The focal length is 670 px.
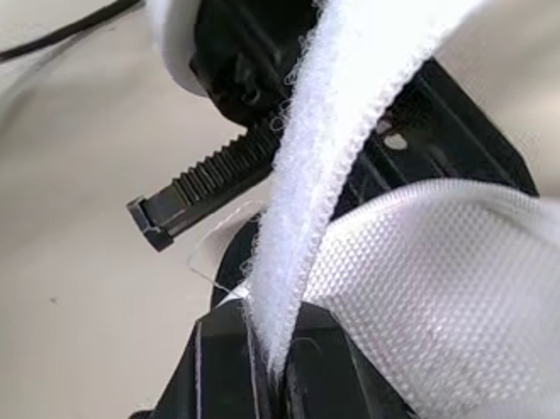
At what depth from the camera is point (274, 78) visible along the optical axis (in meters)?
0.14

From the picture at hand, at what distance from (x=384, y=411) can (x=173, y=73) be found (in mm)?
113

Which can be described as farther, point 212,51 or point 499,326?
point 212,51

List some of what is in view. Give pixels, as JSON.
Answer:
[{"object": "white hook-and-loop strap", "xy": [384, 48]}]

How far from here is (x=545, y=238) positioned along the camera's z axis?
11.1cm

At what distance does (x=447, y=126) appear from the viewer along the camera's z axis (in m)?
0.14

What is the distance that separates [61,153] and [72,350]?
96 mm

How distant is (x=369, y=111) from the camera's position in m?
0.07

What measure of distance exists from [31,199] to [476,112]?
0.612 ft

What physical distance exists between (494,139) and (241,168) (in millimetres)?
56

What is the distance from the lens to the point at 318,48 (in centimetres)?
7.8

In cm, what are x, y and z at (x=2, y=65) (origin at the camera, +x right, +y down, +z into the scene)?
(-13.6, -7.1, 32.2)

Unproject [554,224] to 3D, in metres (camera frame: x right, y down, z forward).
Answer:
(0.045, 0.003, 0.113)

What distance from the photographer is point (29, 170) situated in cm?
27.2

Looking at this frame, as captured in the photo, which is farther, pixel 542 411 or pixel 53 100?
pixel 53 100

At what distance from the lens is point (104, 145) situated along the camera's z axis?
0.27 m

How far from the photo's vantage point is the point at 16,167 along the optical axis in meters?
0.28

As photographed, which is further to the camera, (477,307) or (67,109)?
(67,109)
